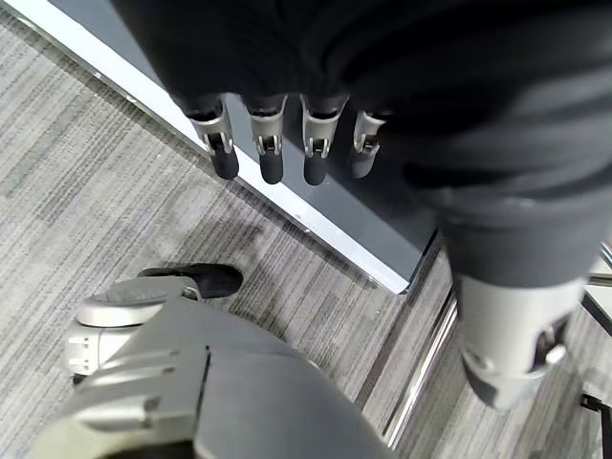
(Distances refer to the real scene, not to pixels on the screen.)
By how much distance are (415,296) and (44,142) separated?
2.728ft

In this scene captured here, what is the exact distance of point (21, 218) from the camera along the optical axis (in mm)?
503

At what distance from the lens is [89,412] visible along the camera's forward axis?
117mm

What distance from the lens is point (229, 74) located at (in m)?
0.082

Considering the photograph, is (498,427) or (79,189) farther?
(498,427)

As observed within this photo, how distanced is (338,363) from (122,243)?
1.691ft

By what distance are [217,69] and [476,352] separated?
0.117 meters

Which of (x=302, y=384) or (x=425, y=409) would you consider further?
(x=425, y=409)

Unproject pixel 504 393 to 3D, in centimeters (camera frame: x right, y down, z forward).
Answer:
(6.8, 5.1, 10.4)

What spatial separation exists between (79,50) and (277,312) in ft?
1.774

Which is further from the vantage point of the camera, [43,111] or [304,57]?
[43,111]

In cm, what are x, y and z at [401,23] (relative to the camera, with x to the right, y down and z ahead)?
(1.6, -4.0, 5.3)

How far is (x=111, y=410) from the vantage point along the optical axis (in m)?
0.118

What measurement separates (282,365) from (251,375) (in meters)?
0.016

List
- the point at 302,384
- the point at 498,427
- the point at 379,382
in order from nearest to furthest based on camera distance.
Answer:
1. the point at 302,384
2. the point at 379,382
3. the point at 498,427

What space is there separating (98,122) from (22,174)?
151mm

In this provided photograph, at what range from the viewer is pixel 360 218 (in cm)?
53.4

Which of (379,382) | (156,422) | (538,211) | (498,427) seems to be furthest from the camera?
(498,427)

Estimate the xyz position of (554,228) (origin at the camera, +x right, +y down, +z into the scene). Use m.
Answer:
(0.050, -0.004, 0.062)

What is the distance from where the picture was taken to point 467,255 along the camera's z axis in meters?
0.078

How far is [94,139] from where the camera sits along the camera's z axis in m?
0.539

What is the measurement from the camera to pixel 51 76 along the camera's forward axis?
0.518m

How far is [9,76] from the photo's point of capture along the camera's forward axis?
49.7 cm
